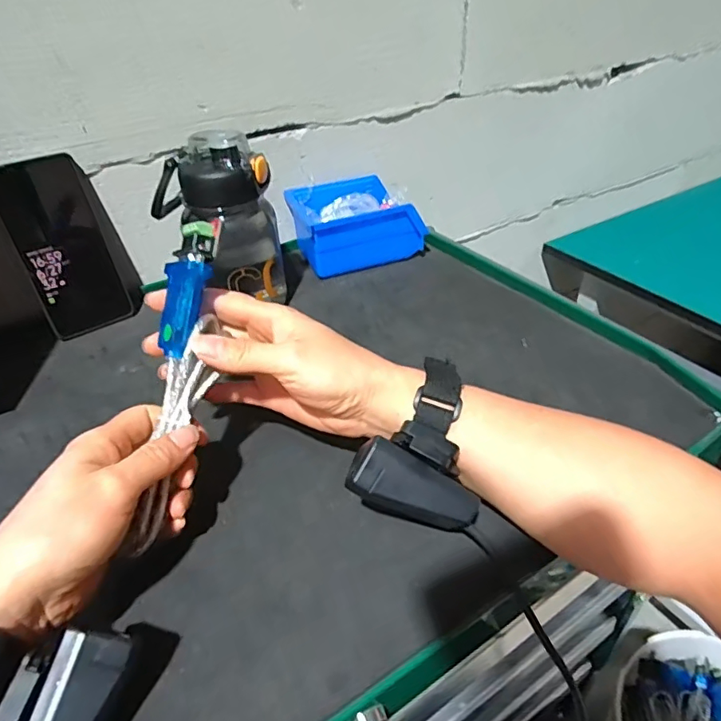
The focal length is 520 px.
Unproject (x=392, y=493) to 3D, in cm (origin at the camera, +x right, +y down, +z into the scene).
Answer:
(1.7, 7.1, 28.1)

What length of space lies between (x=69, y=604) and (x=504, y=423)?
243 mm

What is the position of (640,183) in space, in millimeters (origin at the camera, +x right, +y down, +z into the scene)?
(563, -356, 1054)

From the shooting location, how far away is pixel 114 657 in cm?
23.2

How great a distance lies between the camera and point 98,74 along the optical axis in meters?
0.464

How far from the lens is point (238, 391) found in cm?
36.6

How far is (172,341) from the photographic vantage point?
315 mm

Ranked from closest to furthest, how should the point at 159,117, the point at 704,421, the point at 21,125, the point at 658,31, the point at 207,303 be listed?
the point at 207,303, the point at 704,421, the point at 21,125, the point at 159,117, the point at 658,31

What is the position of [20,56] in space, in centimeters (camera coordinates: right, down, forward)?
(-27.7, -24.8, 42.7)

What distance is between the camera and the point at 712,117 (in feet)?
3.318

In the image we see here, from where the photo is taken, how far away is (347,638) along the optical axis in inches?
10.79

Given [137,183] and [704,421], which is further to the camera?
[137,183]

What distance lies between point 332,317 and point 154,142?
0.245 m

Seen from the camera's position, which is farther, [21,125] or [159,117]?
[159,117]

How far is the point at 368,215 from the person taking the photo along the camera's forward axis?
0.564 metres

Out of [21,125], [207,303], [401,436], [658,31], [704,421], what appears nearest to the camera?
[401,436]

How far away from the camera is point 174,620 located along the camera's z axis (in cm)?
28.7

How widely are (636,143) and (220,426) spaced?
0.988 meters

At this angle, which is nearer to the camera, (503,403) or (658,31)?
(503,403)

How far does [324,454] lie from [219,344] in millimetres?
115

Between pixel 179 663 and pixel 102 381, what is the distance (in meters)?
0.274

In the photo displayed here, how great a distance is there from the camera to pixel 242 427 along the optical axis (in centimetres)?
41.5

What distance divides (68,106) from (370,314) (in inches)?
12.89
